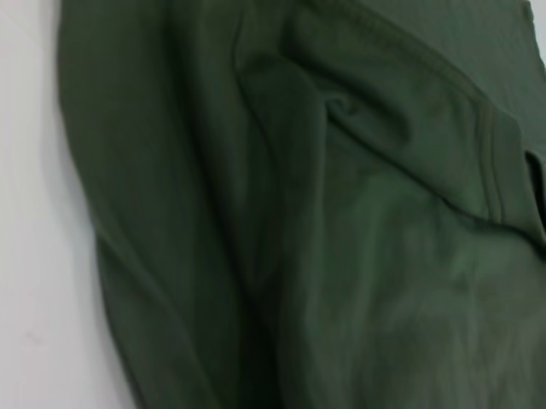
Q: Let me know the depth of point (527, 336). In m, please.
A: 0.338
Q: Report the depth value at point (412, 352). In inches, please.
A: 10.0
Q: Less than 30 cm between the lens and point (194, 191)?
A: Yes.
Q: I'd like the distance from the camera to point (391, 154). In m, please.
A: 0.306
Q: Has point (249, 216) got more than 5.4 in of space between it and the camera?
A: Yes.
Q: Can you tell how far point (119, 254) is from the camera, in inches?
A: 7.2
